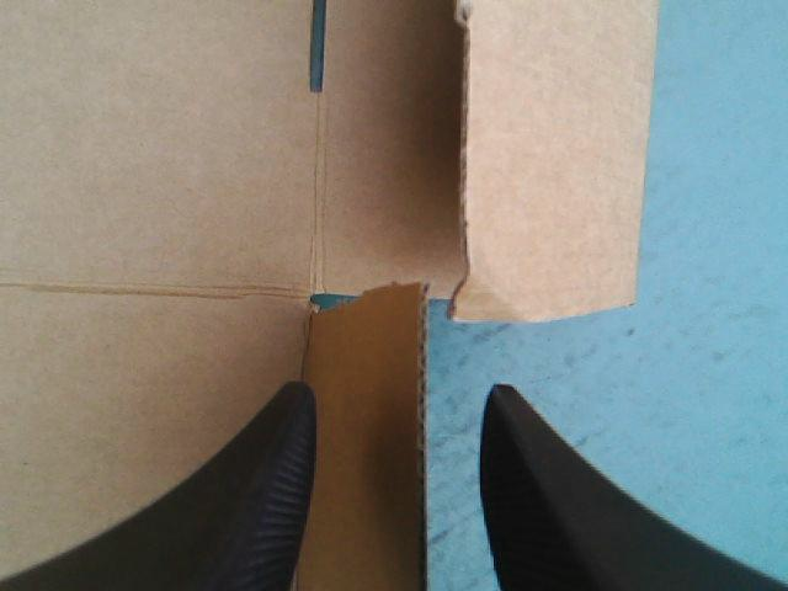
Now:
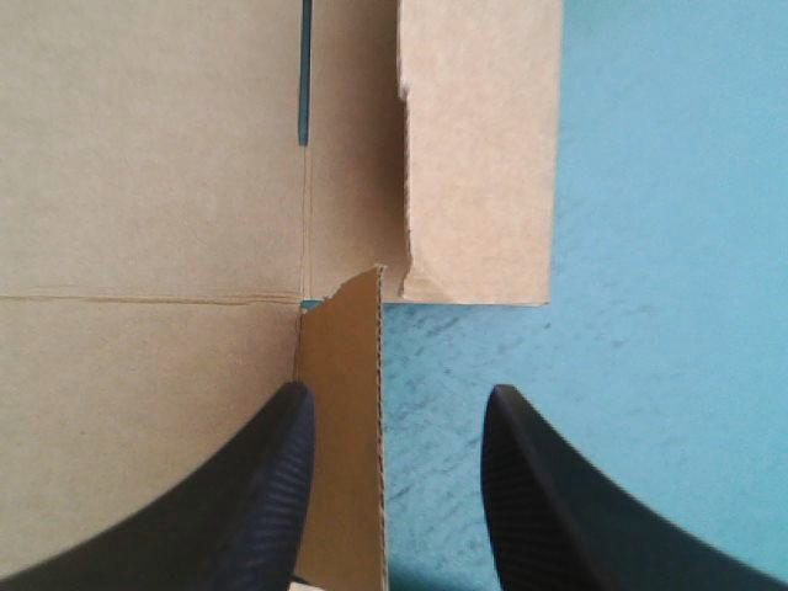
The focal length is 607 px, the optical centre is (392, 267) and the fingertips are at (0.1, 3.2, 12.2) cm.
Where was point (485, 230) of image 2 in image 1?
[566, 216]
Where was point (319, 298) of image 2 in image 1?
[336, 295]
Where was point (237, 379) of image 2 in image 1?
[227, 397]
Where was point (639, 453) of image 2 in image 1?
[741, 493]
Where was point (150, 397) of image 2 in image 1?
[115, 417]
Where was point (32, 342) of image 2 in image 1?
out of view
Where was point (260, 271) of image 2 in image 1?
[258, 255]
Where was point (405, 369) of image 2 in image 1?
[444, 384]
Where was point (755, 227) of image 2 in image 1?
out of view
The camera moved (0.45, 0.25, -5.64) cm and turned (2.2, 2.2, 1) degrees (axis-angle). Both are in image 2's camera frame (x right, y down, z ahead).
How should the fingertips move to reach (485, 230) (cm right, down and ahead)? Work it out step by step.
Same point in image 1: (566, 216)
Lens distortion: small
Without the rotation = (566, 216) rotated by (-2.2, -2.2, -1) degrees = (540, 237)
Disparity in x = 540 − 485 = 55 px
Pixels from centre = 540 − 392 = 148 px
Depth = (focal length × move right − pixels from centre × move ahead) / disparity = (607 × 0.45 − 148 × (-5.64)) / 55 = (273.15 − (-834.72)) / 55 = 1107.87 / 55 = 20.1 cm
Right of the camera = (x − centre x) × depth / focal length = (485 − 392) × 20.1 / 607 = 3.1 cm
Down from the camera = (y − centre y) × depth / focal length = (230 − 267) × 20.1 / 607 = -1.2 cm
Offset = (right, down, depth) − fingertips = (3.1, -1.2, 20.1) − (0.1, 3.2, 12.2) = (3.0, -4.4, 7.9) cm
Between the fingers? no
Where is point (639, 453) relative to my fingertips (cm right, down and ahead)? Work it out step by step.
Same point in image 1: (741, 493)
Lens distortion: small
Without the rotation = (741, 493) rotated by (-2.2, -2.2, -1) degrees = (720, 509)
Disparity in x = 720 − 639 = 81 px
Pixels from centre = 720 − 392 = 328 px
Depth = (focal length × move right − pixels from centre × move ahead) / disparity = (607 × 0.45 − 328 × (-5.64)) / 81 = (273.15 − (-1849.92)) / 81 = 2123.07 / 81 = 26.2 cm
Right of the camera ≈ 10.5 cm
Down from the camera ≈ 8.0 cm
Offset = (right, down, depth) − fingertips = (10.5, 8.0, 26.2) − (0.1, 3.2, 12.2) = (10.4, 4.8, 14.0) cm
Between the fingers? no
